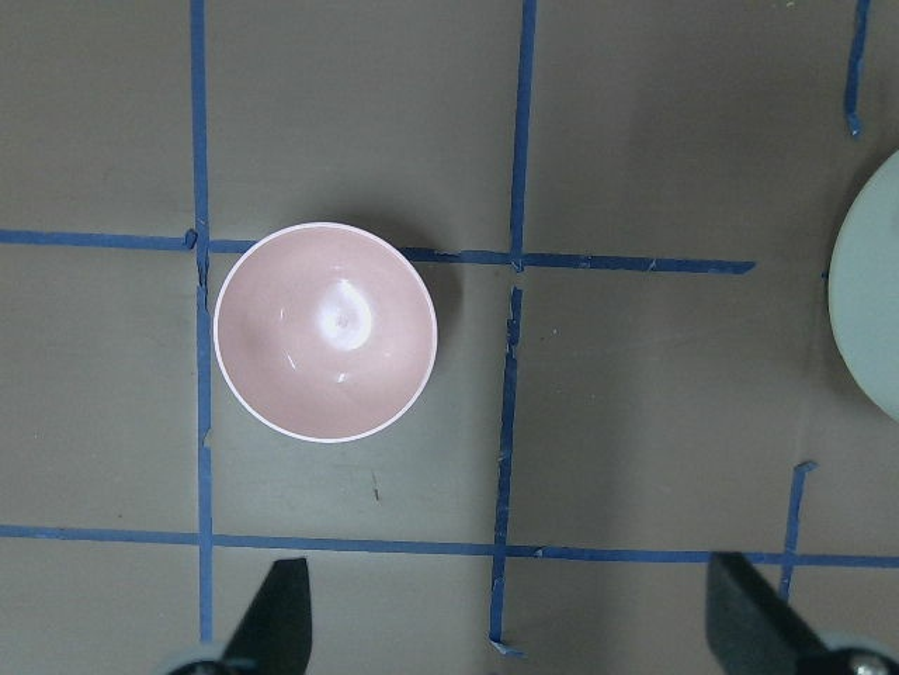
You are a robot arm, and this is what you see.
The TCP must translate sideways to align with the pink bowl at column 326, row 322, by 11 centimetres left.
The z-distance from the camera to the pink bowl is 50 centimetres.
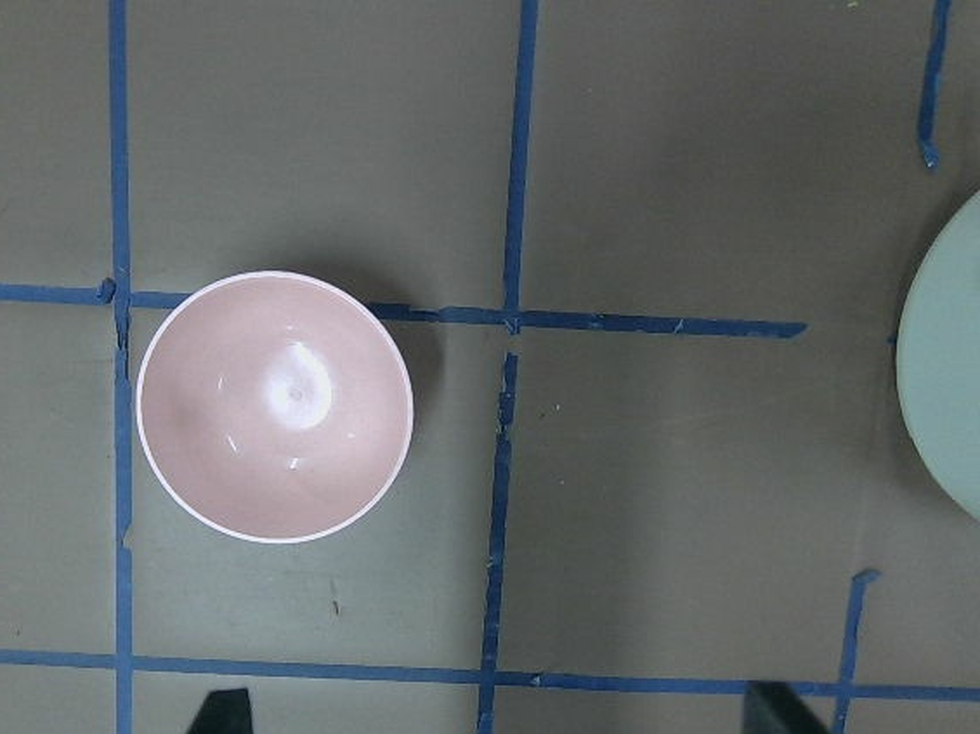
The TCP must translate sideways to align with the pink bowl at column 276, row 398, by 11 centimetres left.
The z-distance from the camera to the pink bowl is 50 centimetres.
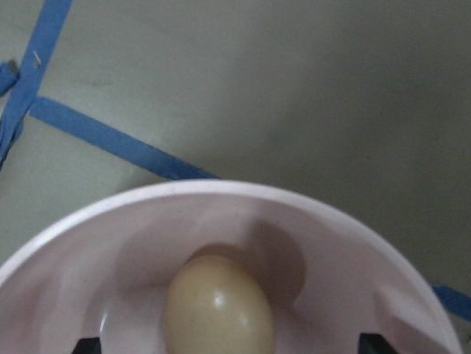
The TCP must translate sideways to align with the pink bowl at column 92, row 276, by 5 centimetres left.
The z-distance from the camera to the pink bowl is 16 centimetres.
